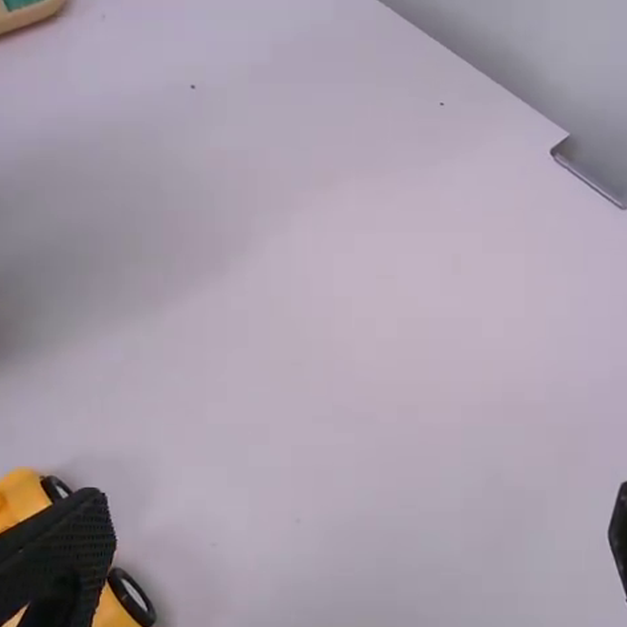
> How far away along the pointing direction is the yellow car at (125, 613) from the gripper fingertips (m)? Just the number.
0.052
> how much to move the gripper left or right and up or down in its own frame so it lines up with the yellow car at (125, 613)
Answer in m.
0.085 to the left, 0.104 down
